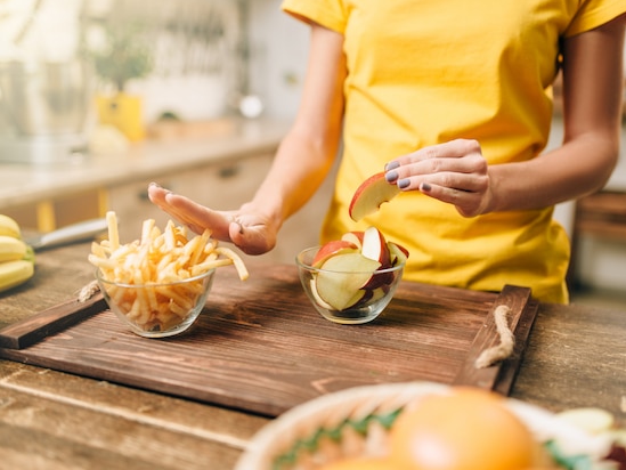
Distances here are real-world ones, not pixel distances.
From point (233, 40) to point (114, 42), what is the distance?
46.4 inches

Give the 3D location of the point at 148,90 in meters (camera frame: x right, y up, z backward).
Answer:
(-0.82, 0.72, -3.26)

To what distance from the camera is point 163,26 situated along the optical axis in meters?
3.28

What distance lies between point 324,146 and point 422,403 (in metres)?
0.92

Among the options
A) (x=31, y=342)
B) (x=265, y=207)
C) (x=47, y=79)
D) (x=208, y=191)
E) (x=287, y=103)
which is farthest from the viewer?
(x=287, y=103)

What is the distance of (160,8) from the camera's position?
3267 mm

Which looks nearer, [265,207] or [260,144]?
[265,207]

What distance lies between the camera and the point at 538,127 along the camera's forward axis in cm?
120

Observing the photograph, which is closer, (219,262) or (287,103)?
(219,262)

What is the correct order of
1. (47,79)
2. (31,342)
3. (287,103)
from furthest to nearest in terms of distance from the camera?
(287,103)
(47,79)
(31,342)

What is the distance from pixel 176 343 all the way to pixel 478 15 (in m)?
0.76

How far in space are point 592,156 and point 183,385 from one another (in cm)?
82

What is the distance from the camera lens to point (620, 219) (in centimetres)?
339

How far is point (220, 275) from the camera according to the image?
3.64 ft

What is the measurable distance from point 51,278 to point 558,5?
0.98m

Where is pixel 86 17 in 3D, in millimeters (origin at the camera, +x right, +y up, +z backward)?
(-975, 934, -2823)

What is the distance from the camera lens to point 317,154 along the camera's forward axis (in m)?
1.31

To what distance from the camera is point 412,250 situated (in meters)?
1.20

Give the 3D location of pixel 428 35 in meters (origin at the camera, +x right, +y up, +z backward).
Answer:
(0.21, 0.36, -1.17)

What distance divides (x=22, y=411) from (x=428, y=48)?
878 mm

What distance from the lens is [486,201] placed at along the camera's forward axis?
3.15 ft

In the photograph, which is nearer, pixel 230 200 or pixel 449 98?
pixel 449 98

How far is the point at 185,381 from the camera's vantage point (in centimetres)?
72
